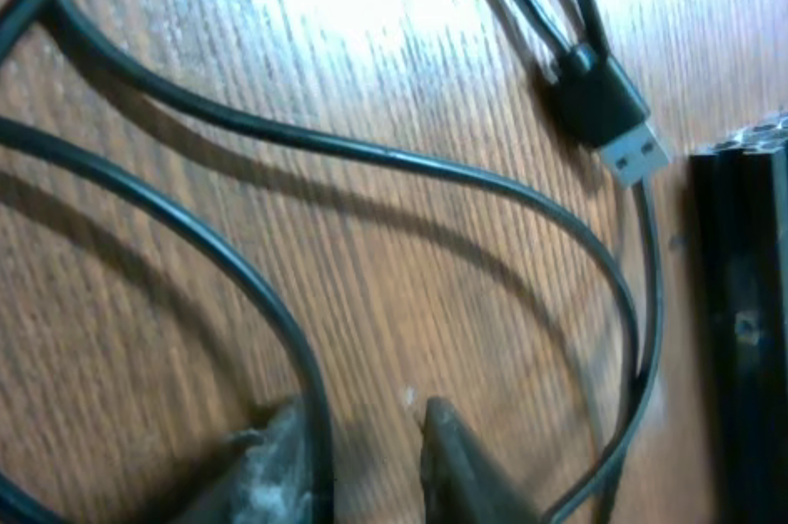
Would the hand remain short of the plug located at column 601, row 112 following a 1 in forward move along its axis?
yes
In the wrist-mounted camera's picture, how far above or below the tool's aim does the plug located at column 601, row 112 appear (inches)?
1.7 in up
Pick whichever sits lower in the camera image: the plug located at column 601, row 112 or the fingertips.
the fingertips
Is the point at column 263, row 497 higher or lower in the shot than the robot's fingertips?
lower
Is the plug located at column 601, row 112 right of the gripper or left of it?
right
